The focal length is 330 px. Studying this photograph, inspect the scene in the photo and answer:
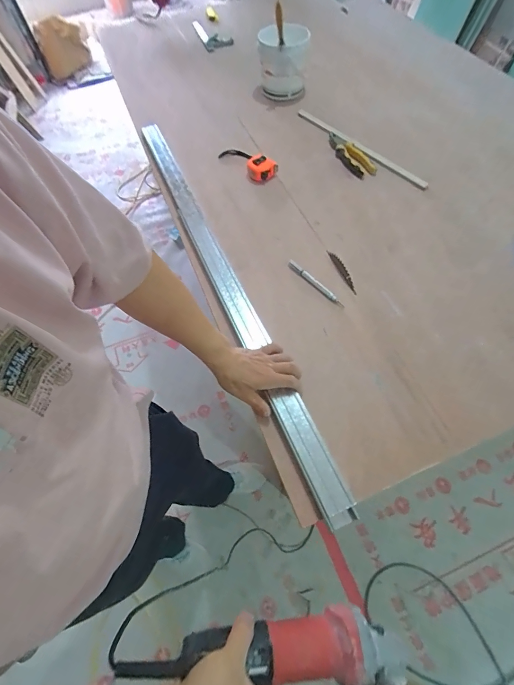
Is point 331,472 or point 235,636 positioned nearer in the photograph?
point 235,636

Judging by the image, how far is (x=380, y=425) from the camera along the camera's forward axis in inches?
22.40

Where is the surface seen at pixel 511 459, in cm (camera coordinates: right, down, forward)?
(92.1, 42.4, 121.2)

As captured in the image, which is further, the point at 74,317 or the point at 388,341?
the point at 388,341

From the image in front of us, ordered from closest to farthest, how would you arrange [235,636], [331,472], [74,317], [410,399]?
[74,317] → [235,636] → [331,472] → [410,399]

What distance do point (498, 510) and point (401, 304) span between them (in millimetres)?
962

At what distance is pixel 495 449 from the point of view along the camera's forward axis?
48.54 inches

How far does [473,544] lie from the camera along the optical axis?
1.101 m

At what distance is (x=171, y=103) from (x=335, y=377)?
1.135 meters

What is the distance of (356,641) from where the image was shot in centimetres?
37.2

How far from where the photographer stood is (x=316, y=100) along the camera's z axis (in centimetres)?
123.1

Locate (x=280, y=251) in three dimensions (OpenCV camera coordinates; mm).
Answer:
(53, -206, 760)

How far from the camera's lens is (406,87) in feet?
3.269

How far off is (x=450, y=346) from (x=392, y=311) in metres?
0.125

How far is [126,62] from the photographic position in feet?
4.125

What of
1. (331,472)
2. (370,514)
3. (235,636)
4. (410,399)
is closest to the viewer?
(235,636)

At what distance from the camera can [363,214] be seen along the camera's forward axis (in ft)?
2.709

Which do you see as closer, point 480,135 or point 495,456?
point 480,135

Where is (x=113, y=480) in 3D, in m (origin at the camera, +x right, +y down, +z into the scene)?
(-0.151, 0.145, 0.353)

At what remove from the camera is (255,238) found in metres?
0.791

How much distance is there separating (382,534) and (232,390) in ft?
3.059

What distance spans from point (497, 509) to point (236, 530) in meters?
0.898

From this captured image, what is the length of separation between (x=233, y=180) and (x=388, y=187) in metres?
0.408
